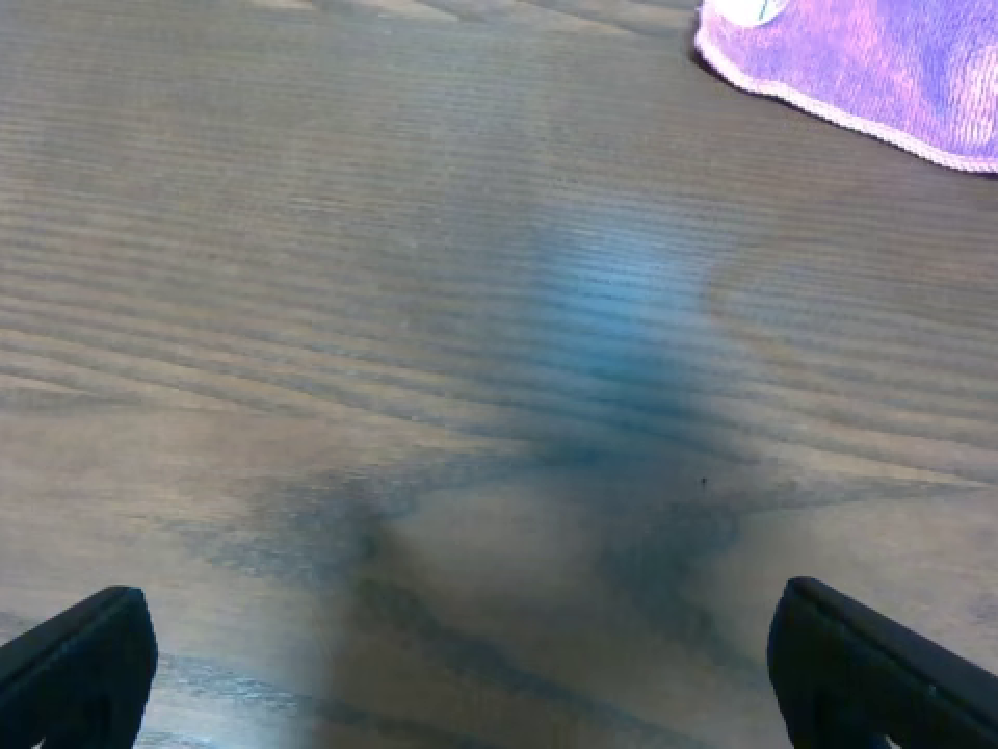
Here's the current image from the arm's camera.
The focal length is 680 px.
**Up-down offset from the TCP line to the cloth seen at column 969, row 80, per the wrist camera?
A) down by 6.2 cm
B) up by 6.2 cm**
B

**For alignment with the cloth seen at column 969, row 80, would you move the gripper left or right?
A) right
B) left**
A

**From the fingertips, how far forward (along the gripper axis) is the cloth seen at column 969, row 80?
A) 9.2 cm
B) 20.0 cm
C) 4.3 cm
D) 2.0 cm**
B

